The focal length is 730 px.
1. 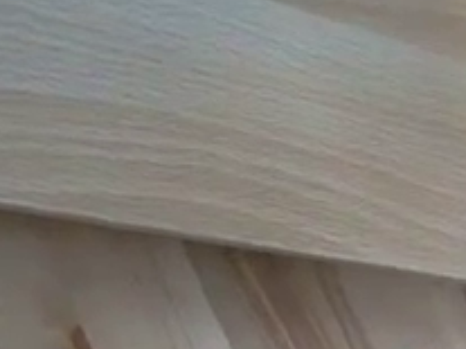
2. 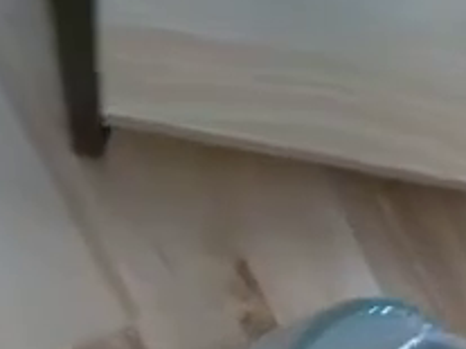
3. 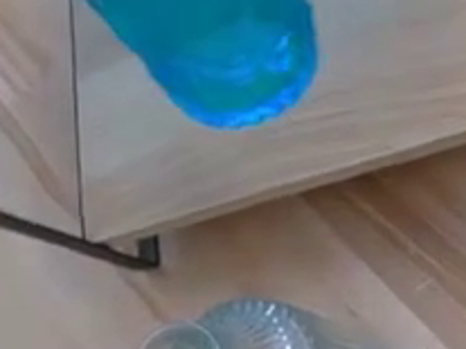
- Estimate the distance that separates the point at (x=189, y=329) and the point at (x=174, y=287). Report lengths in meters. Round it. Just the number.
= 0.16
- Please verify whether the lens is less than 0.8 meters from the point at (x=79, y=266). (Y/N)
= Y
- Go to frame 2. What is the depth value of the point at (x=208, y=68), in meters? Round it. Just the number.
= 0.26
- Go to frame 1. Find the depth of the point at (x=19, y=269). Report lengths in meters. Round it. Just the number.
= 0.27
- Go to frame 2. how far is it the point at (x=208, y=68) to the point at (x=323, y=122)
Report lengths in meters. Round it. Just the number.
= 0.04
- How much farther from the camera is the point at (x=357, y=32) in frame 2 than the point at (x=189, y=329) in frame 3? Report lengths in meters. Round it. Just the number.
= 0.06
